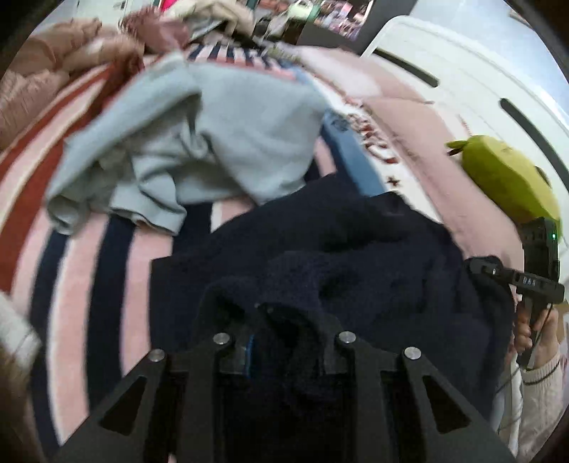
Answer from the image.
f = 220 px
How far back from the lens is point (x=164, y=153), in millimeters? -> ~151 mm
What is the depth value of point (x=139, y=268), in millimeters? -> ~138 mm
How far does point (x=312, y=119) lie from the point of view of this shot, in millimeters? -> ~210 mm
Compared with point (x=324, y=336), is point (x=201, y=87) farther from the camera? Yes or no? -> yes
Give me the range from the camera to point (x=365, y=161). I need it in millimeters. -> ~347 mm
